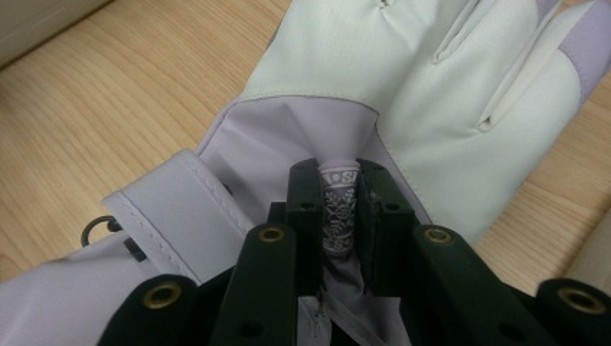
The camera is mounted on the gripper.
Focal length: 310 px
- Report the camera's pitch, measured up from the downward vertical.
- 24 degrees
